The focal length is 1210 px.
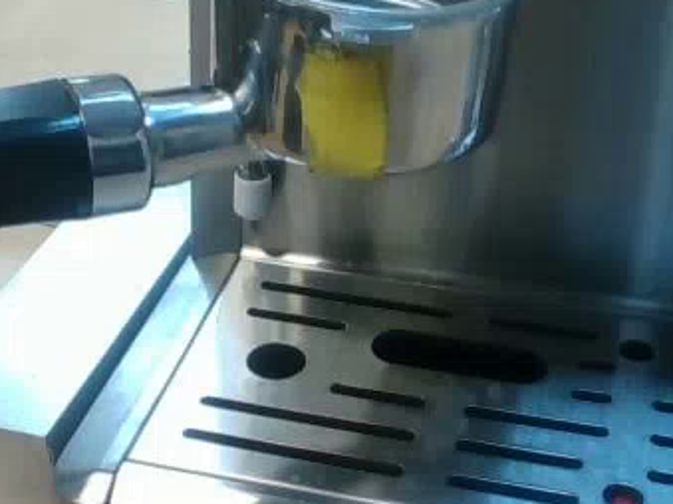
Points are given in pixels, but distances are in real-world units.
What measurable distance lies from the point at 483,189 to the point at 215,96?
0.18 meters

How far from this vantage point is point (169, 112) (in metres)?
0.23

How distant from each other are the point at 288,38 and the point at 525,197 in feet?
0.64

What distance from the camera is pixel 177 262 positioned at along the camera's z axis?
447mm

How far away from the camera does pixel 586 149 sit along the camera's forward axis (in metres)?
0.39

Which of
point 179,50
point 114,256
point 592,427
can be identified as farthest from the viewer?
point 179,50

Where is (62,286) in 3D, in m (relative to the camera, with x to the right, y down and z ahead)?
(-0.097, 0.012, 0.430)

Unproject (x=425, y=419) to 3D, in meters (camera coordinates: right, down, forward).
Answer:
(0.027, 0.050, 0.360)

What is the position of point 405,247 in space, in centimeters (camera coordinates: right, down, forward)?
(2.4, -0.2, 42.0)

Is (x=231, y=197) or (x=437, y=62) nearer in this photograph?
(x=437, y=62)

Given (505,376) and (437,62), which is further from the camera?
(505,376)

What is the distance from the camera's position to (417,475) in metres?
0.34

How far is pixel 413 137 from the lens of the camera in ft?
0.75

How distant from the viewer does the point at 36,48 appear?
2.408 ft

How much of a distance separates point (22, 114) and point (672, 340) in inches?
9.76

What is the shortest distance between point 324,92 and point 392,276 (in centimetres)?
20.7

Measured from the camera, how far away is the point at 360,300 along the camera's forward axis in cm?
41.2

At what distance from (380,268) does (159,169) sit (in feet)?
0.67

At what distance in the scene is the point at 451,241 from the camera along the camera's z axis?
415 mm

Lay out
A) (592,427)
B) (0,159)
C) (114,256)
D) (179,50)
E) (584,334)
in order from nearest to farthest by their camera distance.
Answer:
(0,159) → (592,427) → (584,334) → (114,256) → (179,50)

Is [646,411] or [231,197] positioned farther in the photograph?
[231,197]

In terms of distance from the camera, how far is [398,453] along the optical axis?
0.35 metres

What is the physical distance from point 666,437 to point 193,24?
19.8 cm
